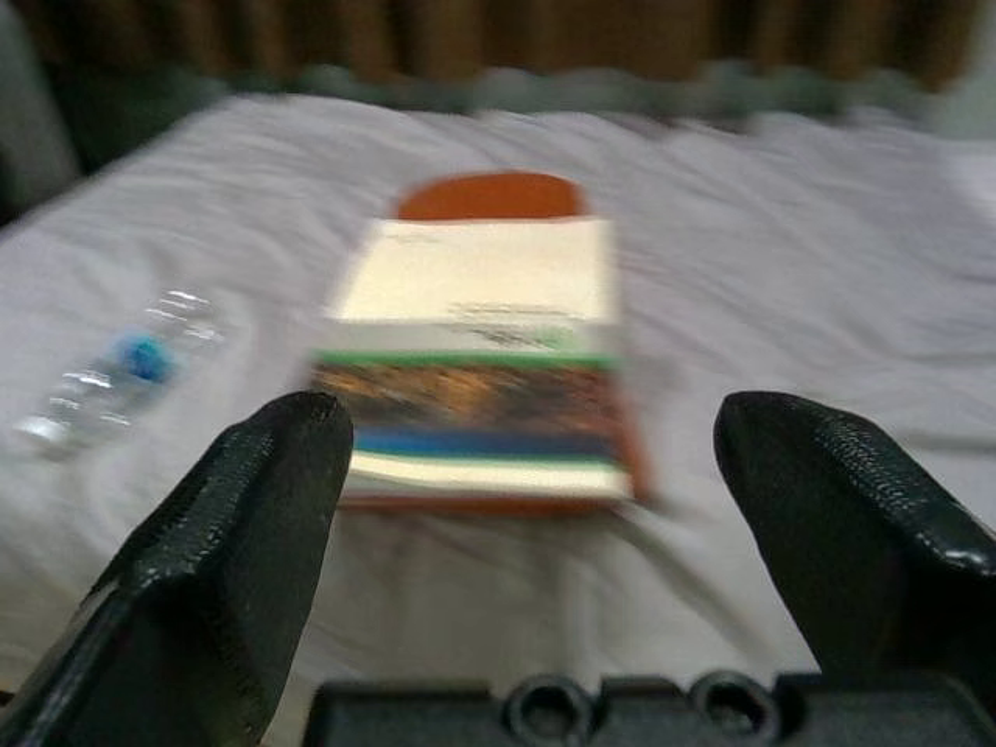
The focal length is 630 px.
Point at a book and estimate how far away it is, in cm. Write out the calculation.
Pixel: (469, 350)
Edges: (314, 367), (618, 362)
Apparent span = √((618 − 314)² + (367 − 362)²) = 304 px
Real span ≈ 19.3 cm
Depth = focal length × real span / apparent span = 630 × 19.3 / 304 = 40.0 cm
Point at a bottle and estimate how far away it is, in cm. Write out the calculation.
Pixel: (98, 397)
Edges: (34, 449), (212, 305)
Apparent span = √((212 − 34)² + (449 − 305)²) = 229 px
Real span ≈ 20.7 cm
Depth = focal length × real span / apparent span = 630 × 20.7 / 229 = 56.9 cm
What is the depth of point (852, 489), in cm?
6.9
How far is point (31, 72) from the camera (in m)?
0.860
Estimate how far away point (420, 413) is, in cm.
37.0
